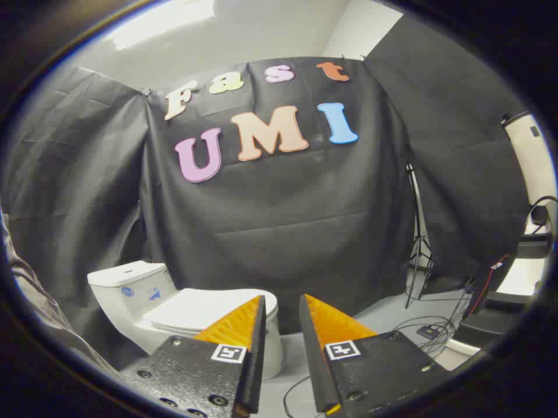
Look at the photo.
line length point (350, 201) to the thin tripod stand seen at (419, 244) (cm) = 58.6
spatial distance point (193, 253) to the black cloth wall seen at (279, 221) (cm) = 47.6
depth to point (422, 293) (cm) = 81.5
